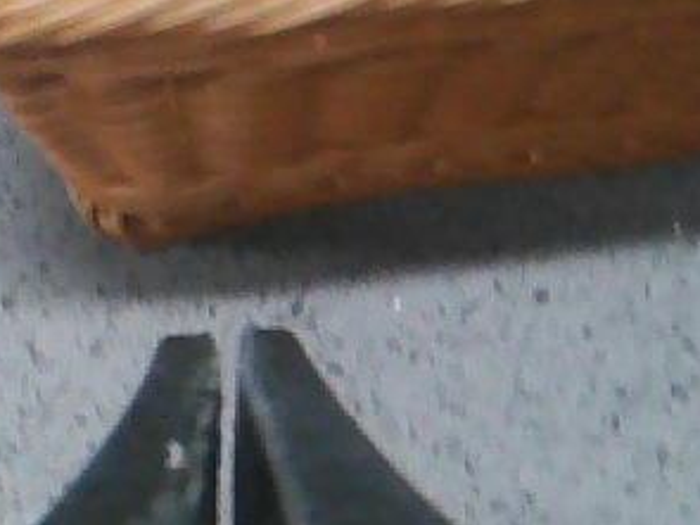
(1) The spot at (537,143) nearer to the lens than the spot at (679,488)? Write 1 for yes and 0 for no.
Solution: 0
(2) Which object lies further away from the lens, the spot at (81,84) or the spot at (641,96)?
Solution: The spot at (641,96)
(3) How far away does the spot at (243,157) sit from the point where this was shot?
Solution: 20.9 cm
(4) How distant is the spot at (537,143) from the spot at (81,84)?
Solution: 9.3 cm
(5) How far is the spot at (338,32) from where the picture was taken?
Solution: 18.0 cm
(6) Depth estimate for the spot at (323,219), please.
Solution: 23.5 cm
